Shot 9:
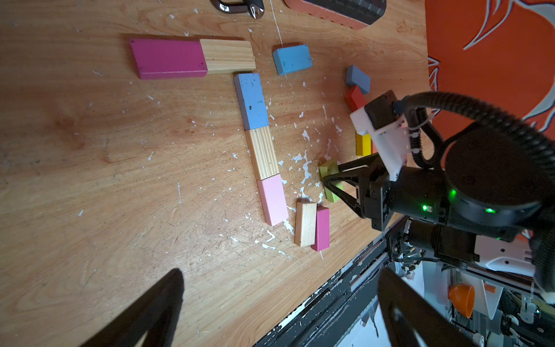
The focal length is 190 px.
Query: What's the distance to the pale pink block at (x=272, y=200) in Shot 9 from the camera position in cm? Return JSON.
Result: {"result_cm": 25.3}
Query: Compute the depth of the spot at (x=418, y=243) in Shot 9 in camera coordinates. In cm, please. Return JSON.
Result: {"result_cm": 47.0}
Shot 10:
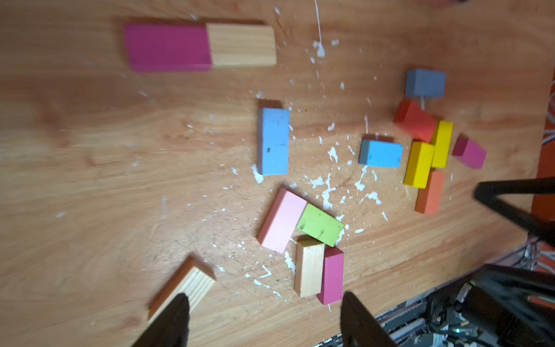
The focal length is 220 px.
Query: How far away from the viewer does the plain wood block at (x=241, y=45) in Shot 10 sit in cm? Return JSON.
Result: {"result_cm": 19.4}
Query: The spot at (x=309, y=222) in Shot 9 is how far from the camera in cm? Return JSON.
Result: {"result_cm": 29.1}
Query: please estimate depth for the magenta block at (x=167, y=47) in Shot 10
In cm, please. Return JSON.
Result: {"result_cm": 17.0}
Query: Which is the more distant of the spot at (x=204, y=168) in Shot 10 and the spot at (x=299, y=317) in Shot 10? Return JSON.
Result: {"result": "spot at (x=299, y=317) in Shot 10"}
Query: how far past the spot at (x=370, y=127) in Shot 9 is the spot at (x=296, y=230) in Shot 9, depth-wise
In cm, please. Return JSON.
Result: {"result_cm": 6.7}
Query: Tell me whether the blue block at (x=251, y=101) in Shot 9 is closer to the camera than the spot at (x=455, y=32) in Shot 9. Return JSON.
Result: {"result": true}
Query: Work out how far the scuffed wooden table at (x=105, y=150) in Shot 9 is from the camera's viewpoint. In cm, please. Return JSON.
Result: {"result_cm": 16.8}
